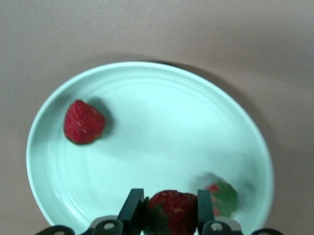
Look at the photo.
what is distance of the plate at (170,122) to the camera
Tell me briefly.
The plate at (170,122) sits about 0.218 metres away.
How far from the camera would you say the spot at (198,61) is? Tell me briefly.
About 0.205 metres.
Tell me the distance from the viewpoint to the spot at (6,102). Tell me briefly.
0.251 metres.
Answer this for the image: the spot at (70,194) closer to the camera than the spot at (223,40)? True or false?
False
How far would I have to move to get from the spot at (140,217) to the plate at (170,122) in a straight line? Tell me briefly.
Best guess: 0.084 metres.
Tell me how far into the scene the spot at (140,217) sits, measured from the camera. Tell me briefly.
About 0.154 metres from the camera.
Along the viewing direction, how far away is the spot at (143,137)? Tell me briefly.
0.228 metres from the camera.
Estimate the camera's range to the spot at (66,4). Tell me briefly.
It's roughly 0.211 metres from the lens.
